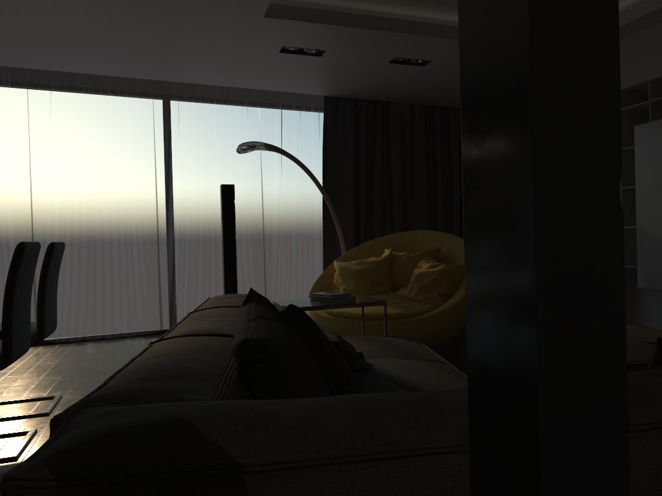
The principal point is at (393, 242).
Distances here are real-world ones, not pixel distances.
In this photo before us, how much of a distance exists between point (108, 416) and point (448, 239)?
4387mm

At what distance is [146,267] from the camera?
5835mm

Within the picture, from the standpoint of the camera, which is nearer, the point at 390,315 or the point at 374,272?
the point at 390,315

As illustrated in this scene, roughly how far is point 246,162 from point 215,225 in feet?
2.54

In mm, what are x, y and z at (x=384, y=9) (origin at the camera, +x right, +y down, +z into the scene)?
(-69, -1783, 4347)

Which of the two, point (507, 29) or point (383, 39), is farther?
point (383, 39)

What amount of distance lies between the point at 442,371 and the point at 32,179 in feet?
16.2

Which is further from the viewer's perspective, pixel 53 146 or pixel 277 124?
pixel 277 124

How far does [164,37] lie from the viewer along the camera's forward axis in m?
4.31

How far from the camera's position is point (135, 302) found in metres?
5.79

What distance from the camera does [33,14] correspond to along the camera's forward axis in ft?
12.5

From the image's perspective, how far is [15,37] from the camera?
4220 millimetres

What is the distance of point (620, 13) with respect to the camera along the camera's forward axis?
14.2ft

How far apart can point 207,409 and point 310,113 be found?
242 inches

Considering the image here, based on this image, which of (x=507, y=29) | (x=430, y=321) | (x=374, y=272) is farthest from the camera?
(x=374, y=272)

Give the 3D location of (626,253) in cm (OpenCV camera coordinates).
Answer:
(191, 9, 467)

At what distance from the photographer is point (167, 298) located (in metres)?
5.91

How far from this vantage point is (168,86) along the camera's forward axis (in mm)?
5924

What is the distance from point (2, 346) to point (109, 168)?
3508 millimetres

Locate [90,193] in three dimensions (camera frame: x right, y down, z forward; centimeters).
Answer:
(-299, -48, 560)

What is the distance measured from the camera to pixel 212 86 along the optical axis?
6.12 metres

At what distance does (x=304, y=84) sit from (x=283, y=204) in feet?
4.74

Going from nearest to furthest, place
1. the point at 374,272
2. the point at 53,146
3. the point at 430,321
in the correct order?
the point at 430,321
the point at 374,272
the point at 53,146
